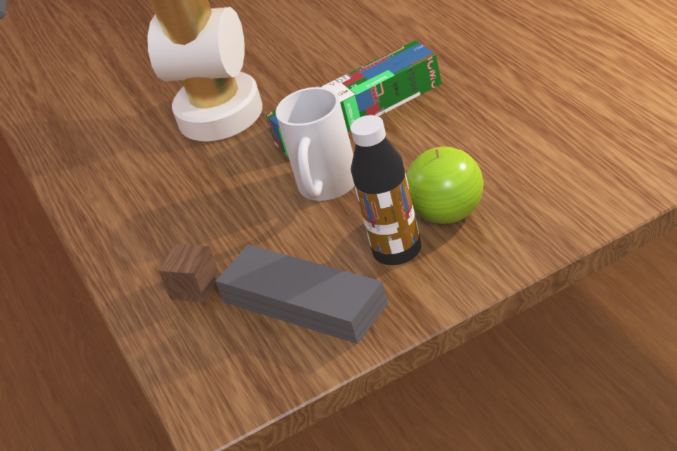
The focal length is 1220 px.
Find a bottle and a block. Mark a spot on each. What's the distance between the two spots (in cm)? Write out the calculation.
Bottle: pixel (383, 194), depth ≈ 112.7 cm
Block: pixel (189, 273), depth ≈ 117.9 cm
Gap in the image plane ≈ 20.0 cm
Depth gap = 117.9 − 112.7 = 5.2 cm
Distance = √(gap in the image plane² + depth gap²) = √(20.0² + 5.2²) = 20.7 cm
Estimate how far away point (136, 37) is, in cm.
164.1
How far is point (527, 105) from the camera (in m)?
1.336
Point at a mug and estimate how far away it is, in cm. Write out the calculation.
Position in the image: (316, 142)
Edges: (303, 89), (332, 198)
Span in pixels = √((332 − 303)² + (198 − 89)²) = 113 px
Real span ≈ 11.8 cm
Depth = focal length × real span / span in pixels = 1220 × 11.8 / 113 = 127.4 cm
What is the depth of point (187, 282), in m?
1.190
